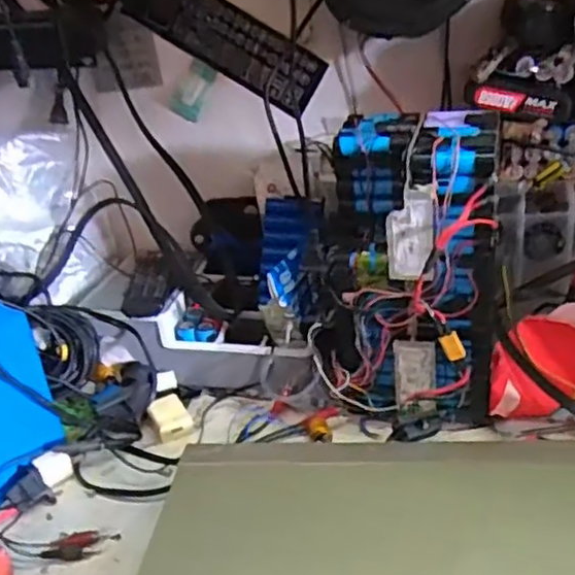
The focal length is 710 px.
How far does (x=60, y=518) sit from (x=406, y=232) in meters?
0.41

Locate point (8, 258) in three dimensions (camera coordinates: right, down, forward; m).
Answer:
(-0.319, -0.033, 0.838)

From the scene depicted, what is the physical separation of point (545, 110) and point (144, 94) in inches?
17.34

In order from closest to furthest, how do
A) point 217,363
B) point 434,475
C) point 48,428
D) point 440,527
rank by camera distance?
point 440,527 < point 434,475 < point 48,428 < point 217,363

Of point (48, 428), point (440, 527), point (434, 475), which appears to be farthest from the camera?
point (48, 428)

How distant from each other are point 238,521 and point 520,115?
1.565ft

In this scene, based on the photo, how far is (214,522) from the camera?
1.820ft

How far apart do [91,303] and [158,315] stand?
9.8 cm

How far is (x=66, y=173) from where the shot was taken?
88.5 centimetres

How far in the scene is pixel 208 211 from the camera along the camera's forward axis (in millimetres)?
862

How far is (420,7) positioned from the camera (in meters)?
0.68

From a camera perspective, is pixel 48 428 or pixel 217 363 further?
pixel 217 363

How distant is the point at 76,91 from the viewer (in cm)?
83.6

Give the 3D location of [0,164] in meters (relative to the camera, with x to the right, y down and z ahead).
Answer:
(-0.327, -0.140, 0.839)

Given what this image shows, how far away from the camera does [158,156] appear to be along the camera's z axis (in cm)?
85.5

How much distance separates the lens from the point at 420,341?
66.9 centimetres

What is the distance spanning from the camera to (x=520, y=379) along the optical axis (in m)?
0.68

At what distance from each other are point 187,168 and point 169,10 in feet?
0.56

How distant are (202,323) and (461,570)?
40.1 centimetres

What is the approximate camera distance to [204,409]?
784 mm

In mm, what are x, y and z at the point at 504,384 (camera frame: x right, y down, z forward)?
(205, 92, 661)

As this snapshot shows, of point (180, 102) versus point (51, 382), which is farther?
point (180, 102)

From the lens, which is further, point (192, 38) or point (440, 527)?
point (192, 38)
